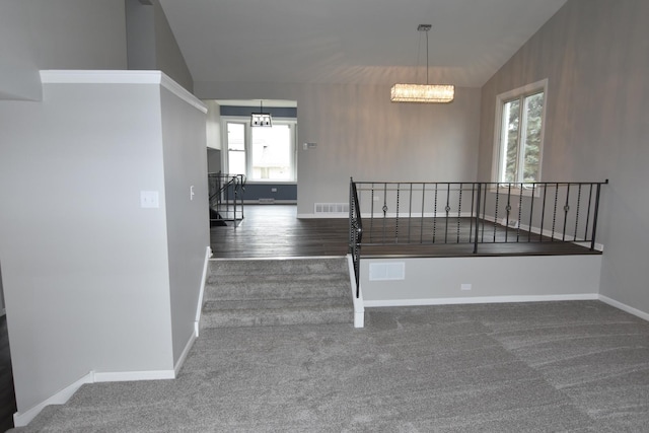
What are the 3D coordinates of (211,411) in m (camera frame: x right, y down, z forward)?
(-0.74, 1.27, 2.56)

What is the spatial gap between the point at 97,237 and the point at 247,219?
16.2ft

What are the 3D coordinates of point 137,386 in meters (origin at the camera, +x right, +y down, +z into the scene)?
(-1.38, 1.25, 2.89)

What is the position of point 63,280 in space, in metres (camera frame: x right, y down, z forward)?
(-1.91, 0.47, 2.88)

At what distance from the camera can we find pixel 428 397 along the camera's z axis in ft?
8.86

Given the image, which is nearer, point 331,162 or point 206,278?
point 206,278

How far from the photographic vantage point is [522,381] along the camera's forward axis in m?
2.89

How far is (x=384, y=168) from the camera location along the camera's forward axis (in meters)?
7.70

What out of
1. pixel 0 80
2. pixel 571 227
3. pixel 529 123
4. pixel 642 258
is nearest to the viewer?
pixel 0 80

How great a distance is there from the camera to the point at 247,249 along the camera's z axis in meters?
4.96

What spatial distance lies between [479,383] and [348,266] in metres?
1.89

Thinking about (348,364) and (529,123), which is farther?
(529,123)

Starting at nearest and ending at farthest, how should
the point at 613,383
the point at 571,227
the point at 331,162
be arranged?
the point at 613,383 < the point at 571,227 < the point at 331,162

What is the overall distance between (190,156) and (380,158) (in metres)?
4.77

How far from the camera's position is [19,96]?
8.23 feet

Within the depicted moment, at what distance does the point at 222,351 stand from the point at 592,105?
16.6 feet

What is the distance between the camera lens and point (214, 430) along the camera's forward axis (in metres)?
2.37

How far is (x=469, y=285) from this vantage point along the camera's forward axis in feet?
15.0

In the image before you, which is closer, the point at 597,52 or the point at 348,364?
the point at 348,364

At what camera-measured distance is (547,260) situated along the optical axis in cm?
462

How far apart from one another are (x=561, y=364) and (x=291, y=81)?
6184 mm

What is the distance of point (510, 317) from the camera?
413 centimetres

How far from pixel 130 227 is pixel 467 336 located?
306cm
